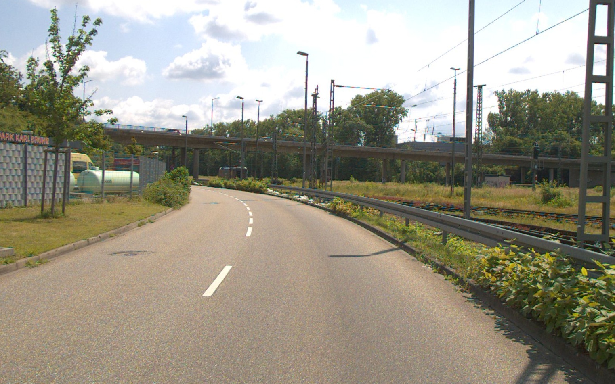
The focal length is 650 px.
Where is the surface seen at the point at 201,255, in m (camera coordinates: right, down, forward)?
(-2.10, 1.20, 13.05)

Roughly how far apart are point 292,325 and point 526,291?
2.50 metres

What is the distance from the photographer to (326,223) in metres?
21.5

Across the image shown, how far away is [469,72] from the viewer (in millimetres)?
18788

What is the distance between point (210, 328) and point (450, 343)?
2.44 meters

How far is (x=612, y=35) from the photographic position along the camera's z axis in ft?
27.5

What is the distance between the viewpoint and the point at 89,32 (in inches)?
800

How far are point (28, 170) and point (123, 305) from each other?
1696 centimetres

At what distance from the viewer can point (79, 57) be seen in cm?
1981

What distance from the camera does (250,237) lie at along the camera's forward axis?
16952mm

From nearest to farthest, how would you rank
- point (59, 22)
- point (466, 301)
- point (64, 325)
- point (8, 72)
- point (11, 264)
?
point (64, 325)
point (466, 301)
point (11, 264)
point (8, 72)
point (59, 22)

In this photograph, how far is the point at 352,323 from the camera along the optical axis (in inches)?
274

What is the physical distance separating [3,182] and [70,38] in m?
5.24

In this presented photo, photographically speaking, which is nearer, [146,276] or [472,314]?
[472,314]

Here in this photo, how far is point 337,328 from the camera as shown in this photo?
6773 mm

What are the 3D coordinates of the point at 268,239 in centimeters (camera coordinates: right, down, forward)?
(-97, 114, 1648)

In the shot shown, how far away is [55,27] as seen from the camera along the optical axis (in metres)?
20.0

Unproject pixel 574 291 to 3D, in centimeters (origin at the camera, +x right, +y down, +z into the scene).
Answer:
(242, 86, 582)

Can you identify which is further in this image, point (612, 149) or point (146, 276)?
point (146, 276)

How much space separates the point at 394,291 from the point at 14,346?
15.6 feet

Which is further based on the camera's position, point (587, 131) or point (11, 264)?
point (11, 264)

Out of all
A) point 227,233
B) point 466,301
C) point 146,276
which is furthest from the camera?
point 227,233

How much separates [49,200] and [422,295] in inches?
752
